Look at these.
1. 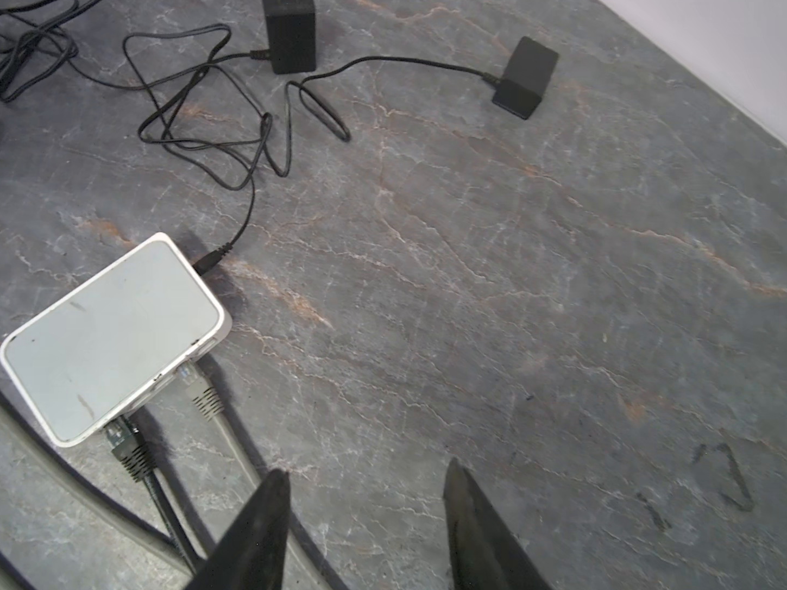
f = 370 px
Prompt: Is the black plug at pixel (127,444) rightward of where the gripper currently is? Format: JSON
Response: {"value": false}

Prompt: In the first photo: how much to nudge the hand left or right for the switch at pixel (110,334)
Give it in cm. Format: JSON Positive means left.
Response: {"left_cm": 14.3}

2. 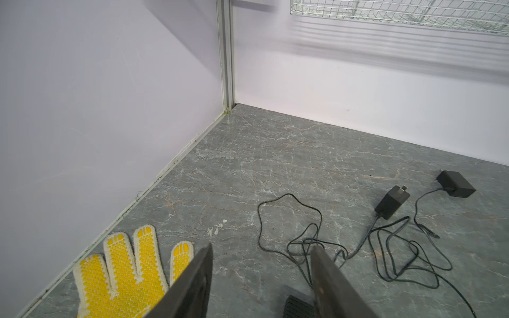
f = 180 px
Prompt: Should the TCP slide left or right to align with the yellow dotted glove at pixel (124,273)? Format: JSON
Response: {"value": "left"}

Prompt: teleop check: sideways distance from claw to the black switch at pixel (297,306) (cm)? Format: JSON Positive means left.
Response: {"left_cm": -4.8}

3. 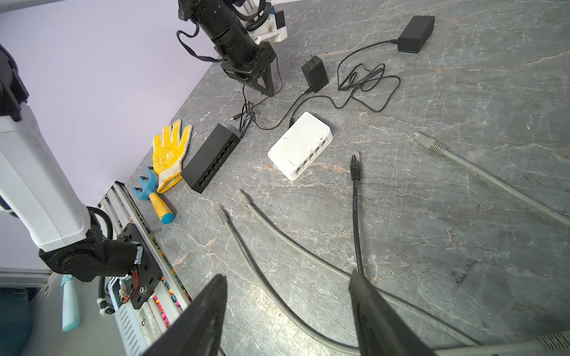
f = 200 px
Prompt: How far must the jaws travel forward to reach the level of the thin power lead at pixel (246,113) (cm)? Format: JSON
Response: {"value_cm": 42.1}

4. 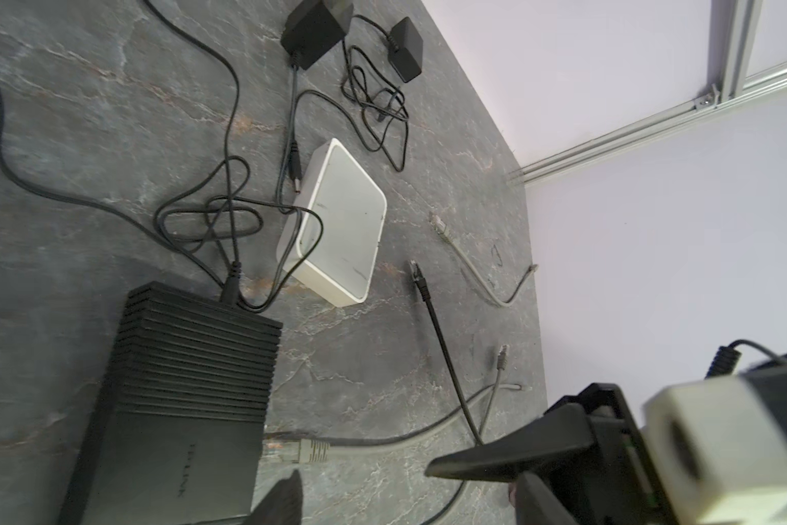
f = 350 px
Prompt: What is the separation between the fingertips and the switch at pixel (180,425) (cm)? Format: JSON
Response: {"value_cm": 10.7}

